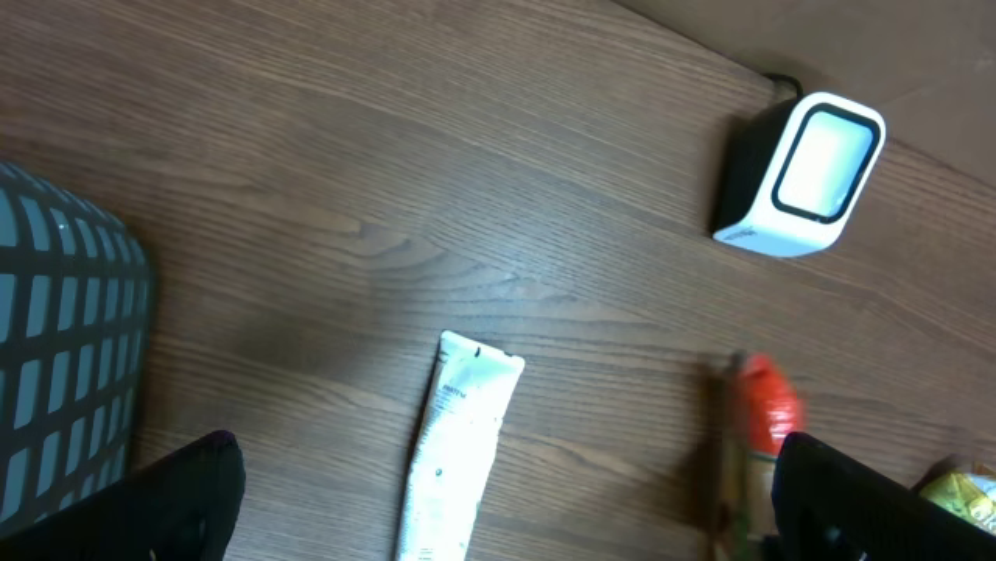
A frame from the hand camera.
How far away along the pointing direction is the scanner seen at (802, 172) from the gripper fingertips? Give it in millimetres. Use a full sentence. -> In the gripper's forward direction, the gap from the tips to the scanner seen at (802, 172) measures 320 millimetres.
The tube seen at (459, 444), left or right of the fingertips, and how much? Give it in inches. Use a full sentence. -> Seen from the wrist camera, the tube seen at (459, 444) is offset from the fingertips by 1.2 inches left.
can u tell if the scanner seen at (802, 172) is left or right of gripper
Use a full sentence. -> Horizontally, the scanner seen at (802, 172) is offset from the gripper to the right.
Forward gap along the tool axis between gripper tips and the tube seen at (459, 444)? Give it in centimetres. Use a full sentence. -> Ignoring sideways offset, the tube seen at (459, 444) is ahead of the fingertips along the gripper's axis by 21.4 centimetres.
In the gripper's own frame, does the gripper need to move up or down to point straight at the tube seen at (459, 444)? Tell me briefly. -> Move the gripper down.
